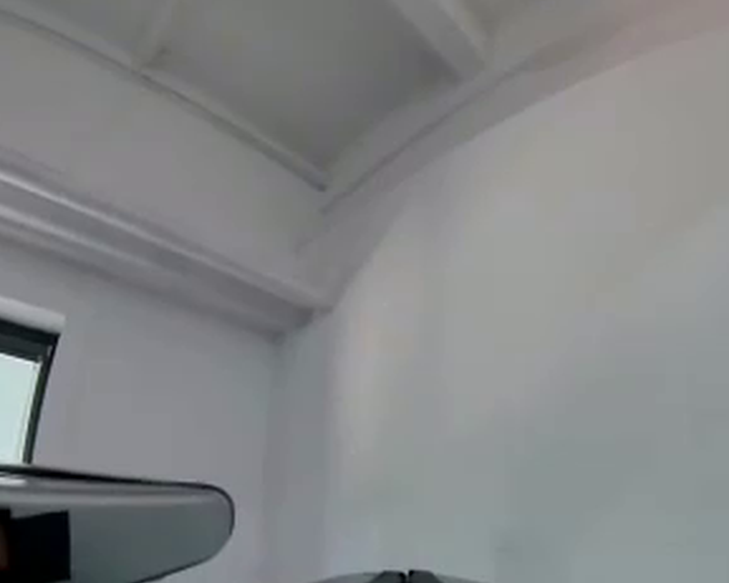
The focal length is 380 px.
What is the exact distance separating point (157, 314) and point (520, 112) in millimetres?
1820

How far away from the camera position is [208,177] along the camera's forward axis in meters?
2.207

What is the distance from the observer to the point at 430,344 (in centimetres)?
128.5

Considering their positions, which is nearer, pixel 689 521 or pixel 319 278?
pixel 689 521

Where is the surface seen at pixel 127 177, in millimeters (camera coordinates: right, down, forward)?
(-1210, -623, 1877)

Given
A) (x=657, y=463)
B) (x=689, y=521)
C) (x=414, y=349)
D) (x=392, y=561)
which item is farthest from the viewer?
(x=414, y=349)

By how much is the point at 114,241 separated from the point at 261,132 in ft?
4.561

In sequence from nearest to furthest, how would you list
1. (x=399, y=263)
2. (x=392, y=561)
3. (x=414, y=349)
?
(x=392, y=561)
(x=414, y=349)
(x=399, y=263)

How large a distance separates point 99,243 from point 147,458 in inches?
36.21

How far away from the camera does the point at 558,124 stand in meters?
1.265

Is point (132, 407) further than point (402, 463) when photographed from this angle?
Yes

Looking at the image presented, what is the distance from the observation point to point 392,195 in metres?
1.837

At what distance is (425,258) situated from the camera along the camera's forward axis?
148.3 cm

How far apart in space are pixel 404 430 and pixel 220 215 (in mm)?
1604

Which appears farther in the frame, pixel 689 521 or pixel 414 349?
pixel 414 349

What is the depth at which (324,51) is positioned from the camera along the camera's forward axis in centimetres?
217.6

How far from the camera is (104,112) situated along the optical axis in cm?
191.6

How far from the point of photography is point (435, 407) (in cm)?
115.8

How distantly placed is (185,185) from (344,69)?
1.130m

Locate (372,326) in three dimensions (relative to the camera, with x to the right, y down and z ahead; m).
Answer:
(0.029, 0.141, 1.555)

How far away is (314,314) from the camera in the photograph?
76.48 inches

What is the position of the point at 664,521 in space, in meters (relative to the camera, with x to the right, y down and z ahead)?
(0.647, 0.463, 0.564)

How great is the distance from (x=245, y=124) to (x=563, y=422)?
2.496 meters
